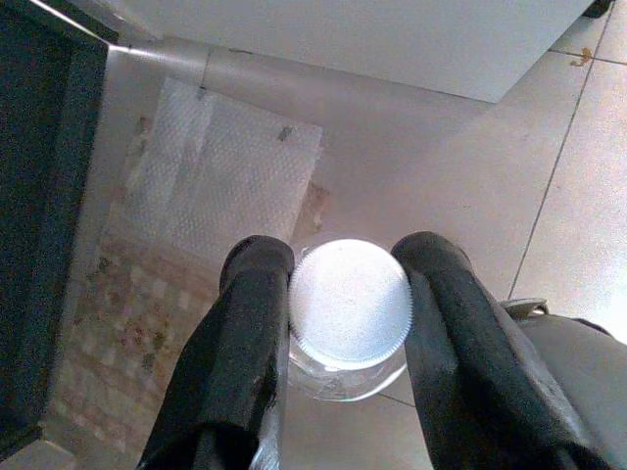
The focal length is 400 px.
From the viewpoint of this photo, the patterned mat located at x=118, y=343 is 30.9 inches away.
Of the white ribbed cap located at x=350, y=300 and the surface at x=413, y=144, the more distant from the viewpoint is the surface at x=413, y=144.
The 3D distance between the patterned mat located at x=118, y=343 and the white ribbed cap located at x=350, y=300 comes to 32.8 inches.
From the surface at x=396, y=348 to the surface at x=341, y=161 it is 23.6 inches.
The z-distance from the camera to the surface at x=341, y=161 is 26.1 inches.
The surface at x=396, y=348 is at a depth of 3.2 inches.
